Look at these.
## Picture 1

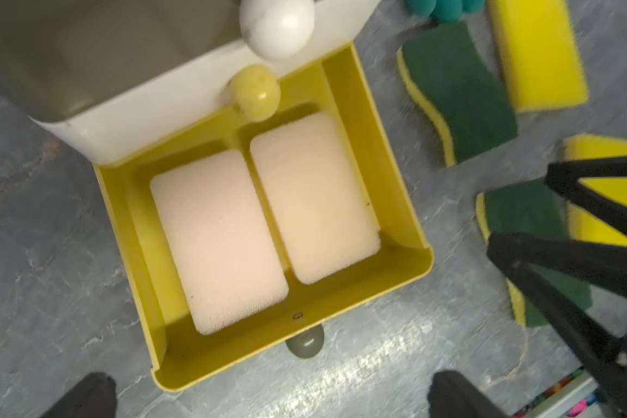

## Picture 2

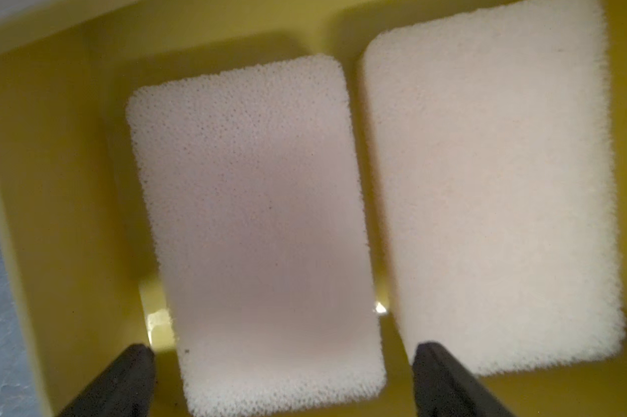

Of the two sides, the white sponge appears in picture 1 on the left.
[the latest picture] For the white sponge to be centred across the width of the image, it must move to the left.
